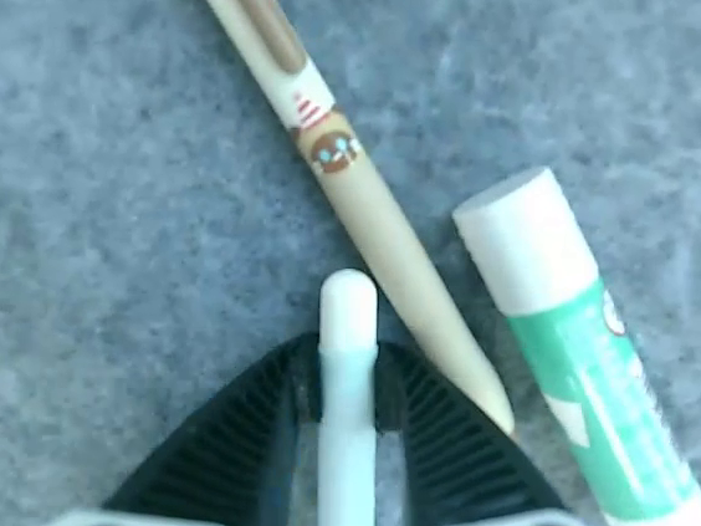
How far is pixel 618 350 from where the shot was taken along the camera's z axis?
9.6cm

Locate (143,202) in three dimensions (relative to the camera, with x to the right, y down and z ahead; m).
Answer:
(-0.040, -0.012, 0.110)

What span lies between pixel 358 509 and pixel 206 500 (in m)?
0.036

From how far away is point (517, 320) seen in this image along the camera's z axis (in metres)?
0.101

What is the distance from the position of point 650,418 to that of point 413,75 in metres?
0.076

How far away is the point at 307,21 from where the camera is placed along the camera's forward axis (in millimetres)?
102

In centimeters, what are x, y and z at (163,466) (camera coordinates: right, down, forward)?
(-2.8, 3.1, 8.8)

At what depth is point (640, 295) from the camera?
0.365ft

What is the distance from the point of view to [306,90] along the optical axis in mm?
95

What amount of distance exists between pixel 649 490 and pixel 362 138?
8.4 cm

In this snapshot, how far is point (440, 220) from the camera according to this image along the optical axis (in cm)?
10.9

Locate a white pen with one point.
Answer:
(347, 305)

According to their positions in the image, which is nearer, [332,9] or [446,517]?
[446,517]

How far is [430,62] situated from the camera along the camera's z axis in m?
0.103

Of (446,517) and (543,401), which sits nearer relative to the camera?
(446,517)

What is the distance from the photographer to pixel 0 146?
109 mm
